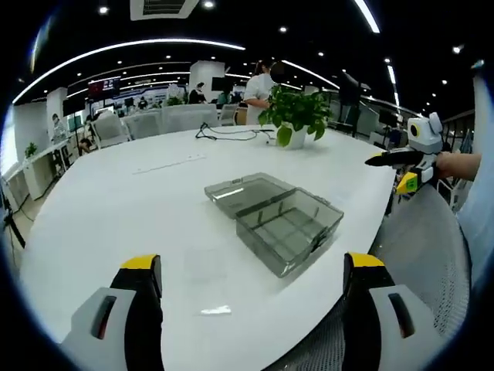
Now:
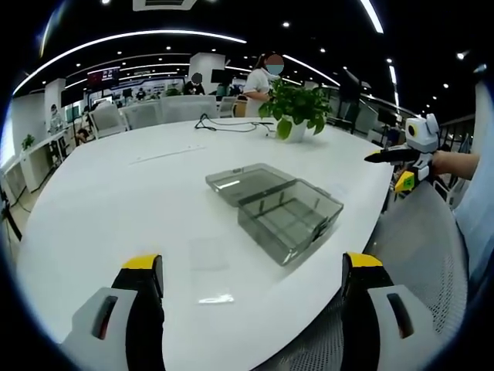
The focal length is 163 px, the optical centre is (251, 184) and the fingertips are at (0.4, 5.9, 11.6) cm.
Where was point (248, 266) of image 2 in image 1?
[246, 277]
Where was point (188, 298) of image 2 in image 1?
[187, 309]
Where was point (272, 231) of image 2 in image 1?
[270, 243]
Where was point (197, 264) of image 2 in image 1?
[195, 275]
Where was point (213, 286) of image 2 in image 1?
[211, 297]
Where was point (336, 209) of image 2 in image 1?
[336, 218]
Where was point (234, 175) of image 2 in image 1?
[233, 186]
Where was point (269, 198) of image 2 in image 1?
[268, 208]
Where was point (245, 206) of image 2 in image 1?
[242, 218]
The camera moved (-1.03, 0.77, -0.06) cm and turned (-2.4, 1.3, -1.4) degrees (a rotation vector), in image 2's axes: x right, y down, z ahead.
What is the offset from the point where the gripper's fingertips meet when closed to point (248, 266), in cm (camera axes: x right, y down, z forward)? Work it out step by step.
Match in image 1: (246, 277)
Lens distortion: too large to triangulate
Depth ≈ 20.0 cm
Right of the camera ≈ -0.3 cm
Down from the camera ≈ 11.0 cm
Offset = (right, down, depth) − fingertips = (-0.3, 11.0, 20.0) − (0.4, 5.9, 11.6) = (-0.7, 5.1, 8.4) cm
Between the fingers? no
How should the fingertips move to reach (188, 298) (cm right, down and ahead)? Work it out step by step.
Match in image 1: (187, 309)
Lens distortion: too large to triangulate
Depth ≈ 14.6 cm
Right of the camera ≈ -7.3 cm
Down from the camera ≈ 13.3 cm
Offset = (right, down, depth) − fingertips = (-7.3, 13.3, 14.6) − (0.4, 5.9, 11.6) = (-7.7, 7.4, 3.0) cm
Between the fingers? no
